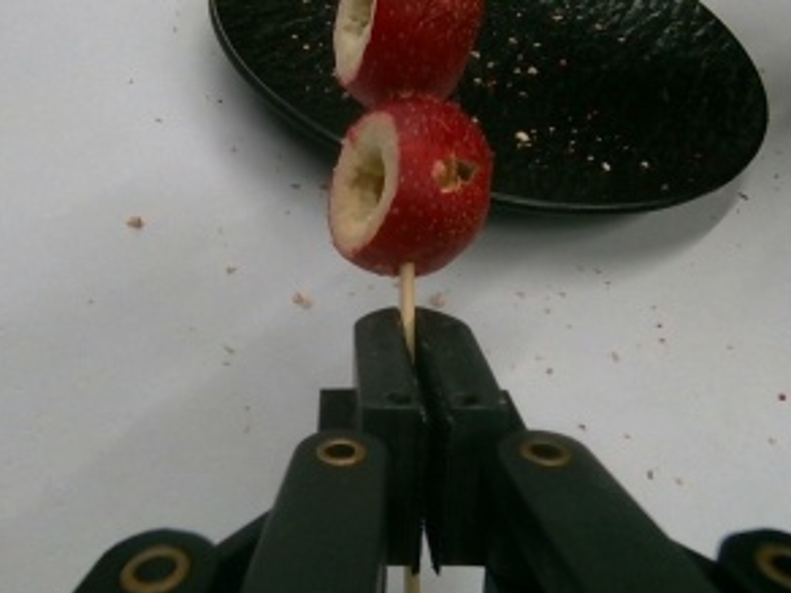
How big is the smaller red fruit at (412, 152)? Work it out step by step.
Actual size ~ 2.4 cm
Edge pixels: (404, 259), (417, 95)
Size in the image = sqrt((417 - 404)**2 + (259 - 95)**2) = 165 px
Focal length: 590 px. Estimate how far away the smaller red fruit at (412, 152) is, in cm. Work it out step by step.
Distance = focal length * actual size / size in the image = 590 * 2.4 / 165 = 8.6 cm
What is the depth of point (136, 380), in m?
0.141
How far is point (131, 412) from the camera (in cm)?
13.6
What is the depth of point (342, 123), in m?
0.177
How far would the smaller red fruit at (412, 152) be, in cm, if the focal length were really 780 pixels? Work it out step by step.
Distance = focal length * actual size / size in the image = 780 * 2.4 / 165 = 11.3 cm
